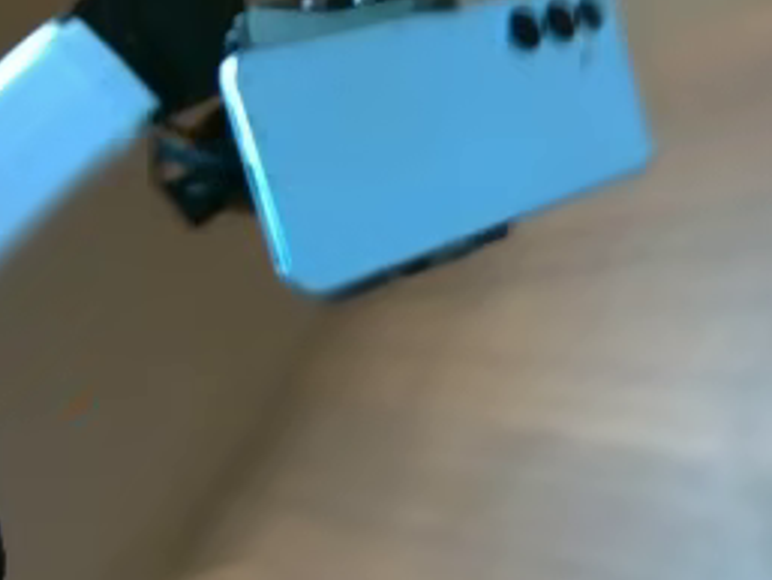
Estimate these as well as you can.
Query: Please work out how wide the phone is. (Unit: metres) A rough figure will do.
Result: about 0.07 m
Query: How much distance separates the camera from the phone, in metres? A rough figure will do.
Result: about 0.30 m
